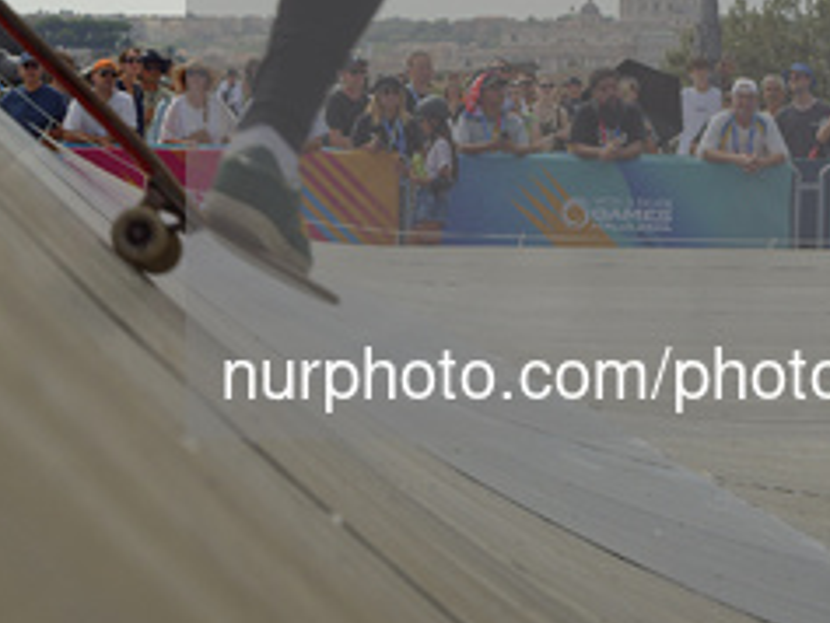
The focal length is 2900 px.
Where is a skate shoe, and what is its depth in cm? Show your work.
Pixel: (257, 211)
Edges: (225, 155), (295, 274)
Size in the image = sqrt((295 - 225)^2 + (274 - 155)^2) = 138 px
Physical size: about 16.3 cm
Distance from the camera = focal length * physical size / size in the image = 2900 * 16.3 / 138 = 342.5 cm
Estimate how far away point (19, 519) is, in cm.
246.2
